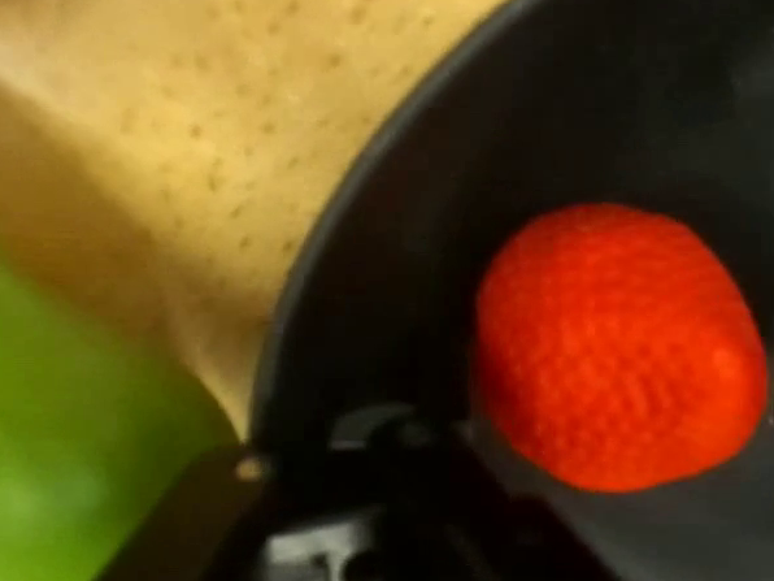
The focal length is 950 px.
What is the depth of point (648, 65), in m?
0.140
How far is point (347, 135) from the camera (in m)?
0.152
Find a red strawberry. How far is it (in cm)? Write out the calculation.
Location: (614, 347)
Edges: (620, 206), (620, 493)
Apparent span = 493 − 206 = 287 px
Real span ≈ 4.4 cm
Distance from the camera = focal length × real span ÷ apparent span = 950 × 4.4 ÷ 287 = 14.6 cm
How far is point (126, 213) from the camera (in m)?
0.154
